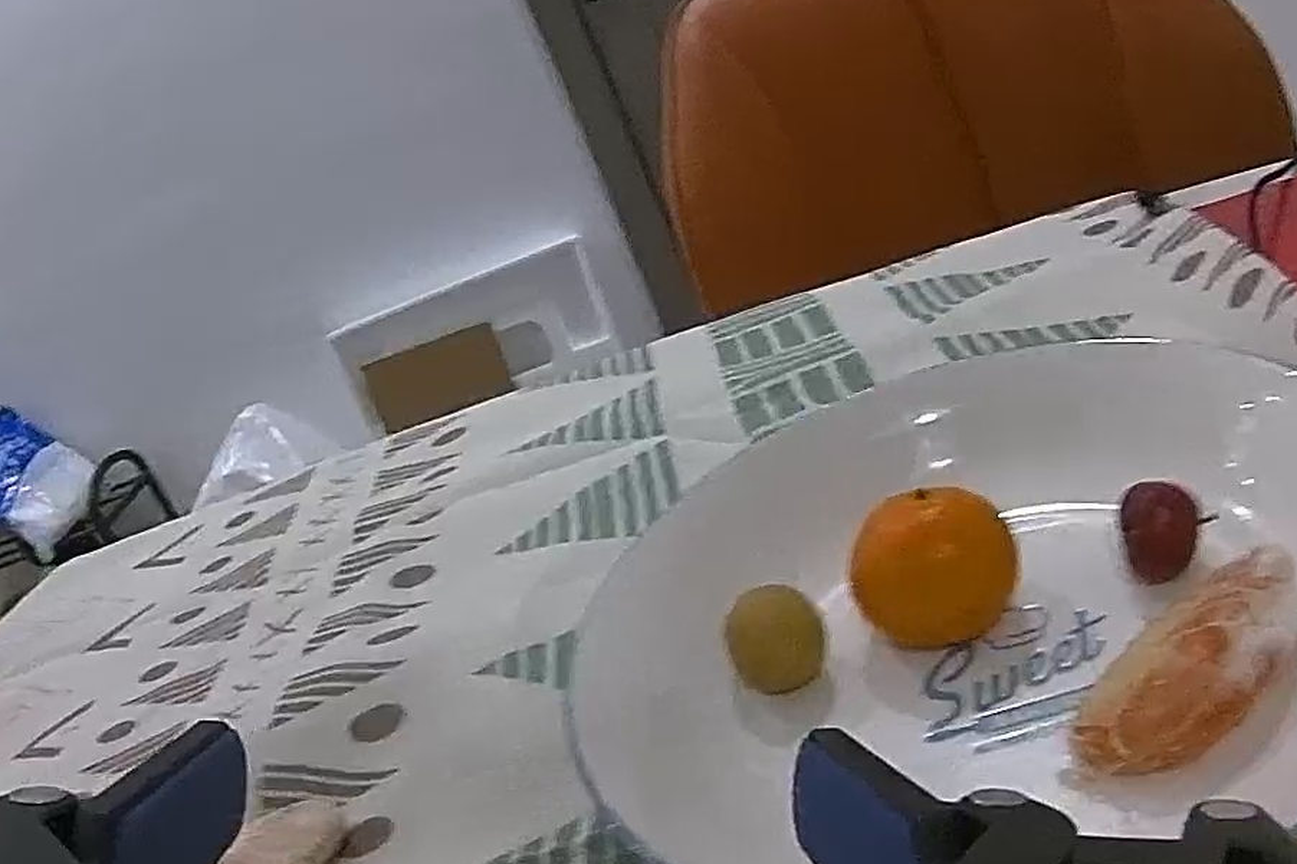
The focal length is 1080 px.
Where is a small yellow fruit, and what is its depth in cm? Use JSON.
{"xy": [774, 634], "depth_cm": 25.6}
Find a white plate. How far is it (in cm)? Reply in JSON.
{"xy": [1054, 426], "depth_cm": 27.6}
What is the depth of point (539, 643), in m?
0.337
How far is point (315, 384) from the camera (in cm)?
188.4
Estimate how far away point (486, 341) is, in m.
1.764
